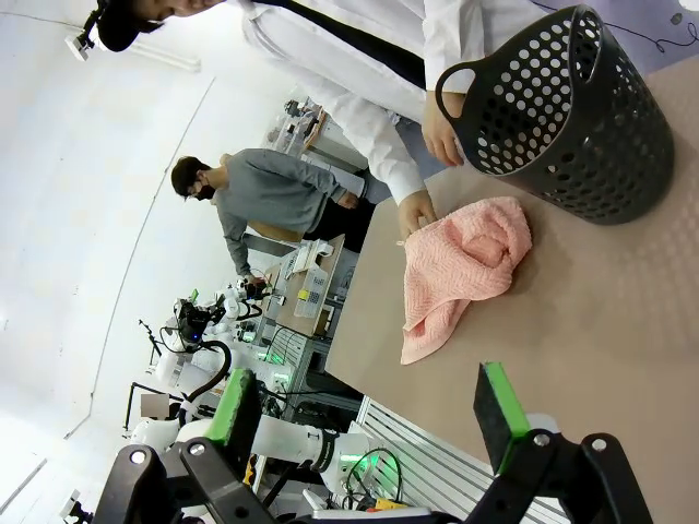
Is the towel seen at (458,268) less than 1 m out from the lens?
Answer: yes
How far from the camera would you say pixel (52,381) is in m? Answer in a sentence.
Answer: It's roughly 3.55 m from the lens.
From the camera, how far is pixel (284,116) in m? Answer in a sentence.
Answer: It's roughly 4.60 m from the lens.
What's nearer the camera in this picture, pixel (184,127) or pixel (392,381)? Answer in a sentence.
Answer: Pixel (392,381) is in front.
Which has more distance from the camera: pixel (291,382) or pixel (534,15)? Answer in a sentence.
Answer: My answer is pixel (291,382).
So how far away from us is pixel (34,431) in this picture in m? Tell me briefly.
Answer: 3.00 m.
